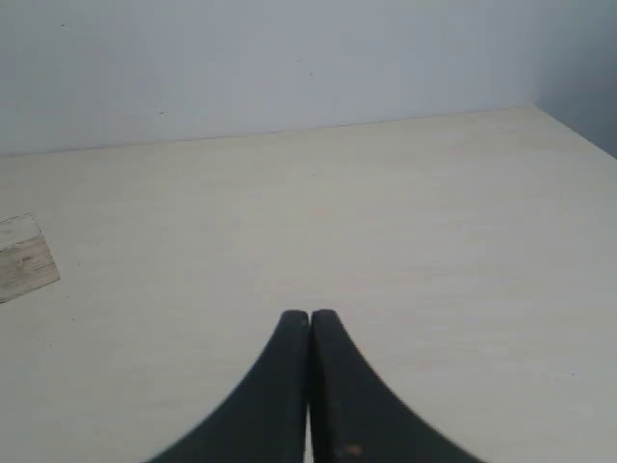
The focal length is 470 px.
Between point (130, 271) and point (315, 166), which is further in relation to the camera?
point (315, 166)

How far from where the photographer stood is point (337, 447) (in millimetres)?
64

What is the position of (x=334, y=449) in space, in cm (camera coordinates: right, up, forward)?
(0.4, -3.1, 6.4)

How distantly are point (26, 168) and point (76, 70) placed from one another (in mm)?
135

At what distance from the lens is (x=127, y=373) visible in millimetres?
327

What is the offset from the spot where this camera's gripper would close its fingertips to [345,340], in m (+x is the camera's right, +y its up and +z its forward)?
(0.009, 0.005, -0.021)

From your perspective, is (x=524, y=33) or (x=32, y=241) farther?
(x=524, y=33)

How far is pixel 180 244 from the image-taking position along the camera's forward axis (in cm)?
44.9

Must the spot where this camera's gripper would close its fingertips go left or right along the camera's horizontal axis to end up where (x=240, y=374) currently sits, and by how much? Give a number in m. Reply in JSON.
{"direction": "left", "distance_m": 0.045}

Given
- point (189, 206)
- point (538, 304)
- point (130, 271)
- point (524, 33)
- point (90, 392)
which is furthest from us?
point (524, 33)

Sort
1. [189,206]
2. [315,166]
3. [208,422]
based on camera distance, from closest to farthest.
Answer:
[208,422], [189,206], [315,166]

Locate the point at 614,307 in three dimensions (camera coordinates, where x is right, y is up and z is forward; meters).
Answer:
(0.231, -0.071, 0.360)

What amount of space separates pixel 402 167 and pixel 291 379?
495mm

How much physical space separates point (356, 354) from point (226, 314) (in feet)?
0.951

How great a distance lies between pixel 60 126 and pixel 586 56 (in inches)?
28.42

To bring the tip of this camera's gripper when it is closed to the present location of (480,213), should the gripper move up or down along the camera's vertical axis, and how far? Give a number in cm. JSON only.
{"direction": "up", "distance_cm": 3.1}

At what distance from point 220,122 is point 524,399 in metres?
0.498

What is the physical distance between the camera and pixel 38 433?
292 millimetres

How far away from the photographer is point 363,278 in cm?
39.8

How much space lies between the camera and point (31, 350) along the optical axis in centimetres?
34.7

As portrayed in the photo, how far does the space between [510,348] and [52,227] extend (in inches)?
16.90

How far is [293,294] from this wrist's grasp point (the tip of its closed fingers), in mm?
268

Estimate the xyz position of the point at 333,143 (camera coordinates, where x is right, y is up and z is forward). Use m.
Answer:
(0.034, 0.091, 0.622)

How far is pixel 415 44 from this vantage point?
0.622 metres

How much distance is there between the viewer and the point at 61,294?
0.396m

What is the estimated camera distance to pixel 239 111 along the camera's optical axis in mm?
647
